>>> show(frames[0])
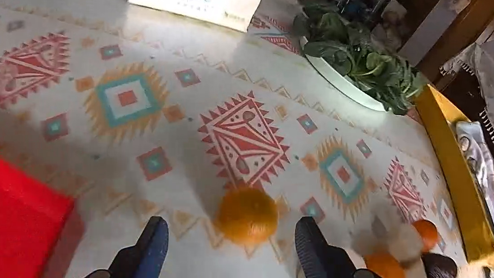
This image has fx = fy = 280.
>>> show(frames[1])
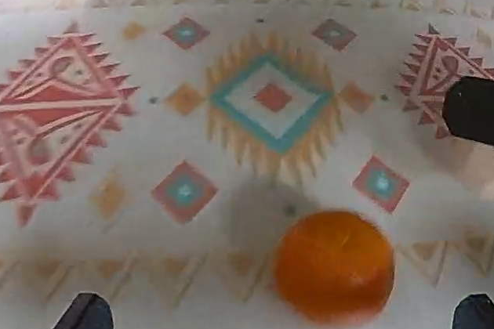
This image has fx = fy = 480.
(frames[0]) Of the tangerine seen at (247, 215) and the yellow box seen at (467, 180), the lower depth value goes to the tangerine.
